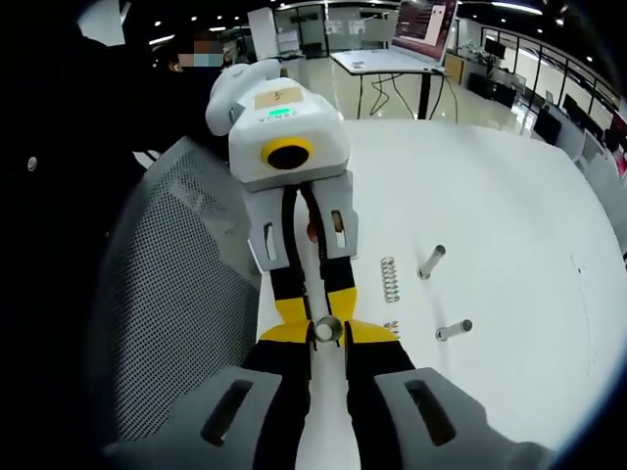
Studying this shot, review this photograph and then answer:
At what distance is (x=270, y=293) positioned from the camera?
0.24 metres

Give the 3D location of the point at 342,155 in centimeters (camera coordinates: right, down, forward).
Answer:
(1.2, -4.6, 11.6)

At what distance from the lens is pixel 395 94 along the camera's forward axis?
2311 mm

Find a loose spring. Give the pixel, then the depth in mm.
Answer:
[389,279], 230 mm

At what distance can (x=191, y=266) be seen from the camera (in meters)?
0.19

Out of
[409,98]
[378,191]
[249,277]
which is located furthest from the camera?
[409,98]

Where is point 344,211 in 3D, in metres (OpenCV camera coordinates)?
(0.016, -0.015, 0.146)

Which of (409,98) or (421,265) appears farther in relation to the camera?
(409,98)

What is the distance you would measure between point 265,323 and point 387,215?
216mm

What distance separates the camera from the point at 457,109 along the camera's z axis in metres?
2.08

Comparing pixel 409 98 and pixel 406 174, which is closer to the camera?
pixel 406 174

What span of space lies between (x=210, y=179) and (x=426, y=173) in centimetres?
34.6

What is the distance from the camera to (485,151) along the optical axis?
0.36m

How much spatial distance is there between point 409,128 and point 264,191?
44.6 cm

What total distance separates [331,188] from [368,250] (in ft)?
0.44

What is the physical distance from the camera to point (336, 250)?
14.5 centimetres

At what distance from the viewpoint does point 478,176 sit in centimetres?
31.2

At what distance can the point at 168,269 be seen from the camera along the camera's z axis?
0.17 meters
